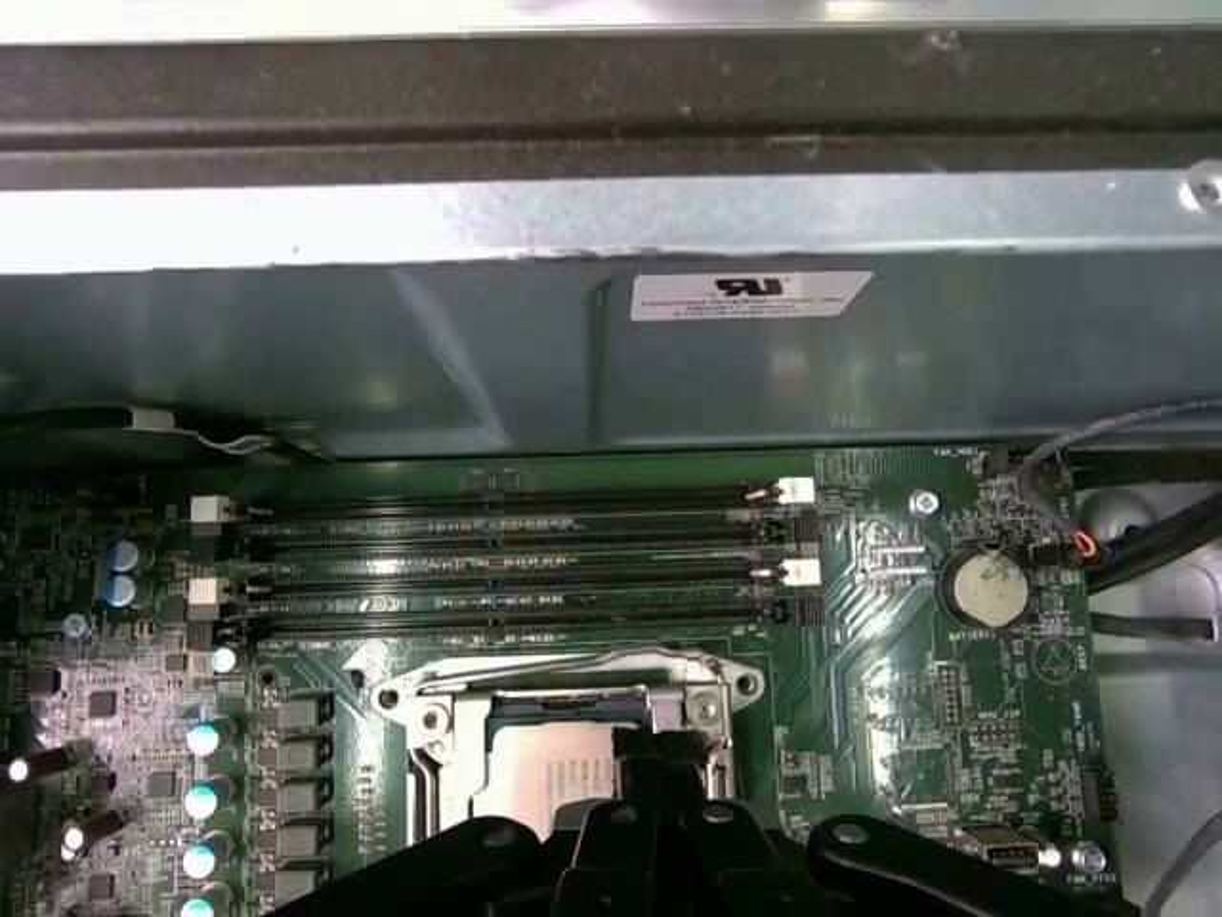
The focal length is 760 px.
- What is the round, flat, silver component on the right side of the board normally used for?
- It is a coin cell battery, normally used to keep the clock and settings powered when the computer is switched off.
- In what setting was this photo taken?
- Inside an open metal computer case
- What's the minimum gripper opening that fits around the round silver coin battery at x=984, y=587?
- The round silver coin battery at x=984, y=587 measures 0.9 in across.
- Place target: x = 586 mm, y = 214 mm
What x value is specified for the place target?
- The specified x value for the place target is 586 mm.
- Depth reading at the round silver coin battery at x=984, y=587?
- From the lens, the round silver coin battery at x=984, y=587 is about 7.9 in away.
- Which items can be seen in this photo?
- The photo shows a green circuit board with memory slots, a processor in its socket, a coin cell battery, capacitors, cables, a white label on a metal wall, and a black gripper.
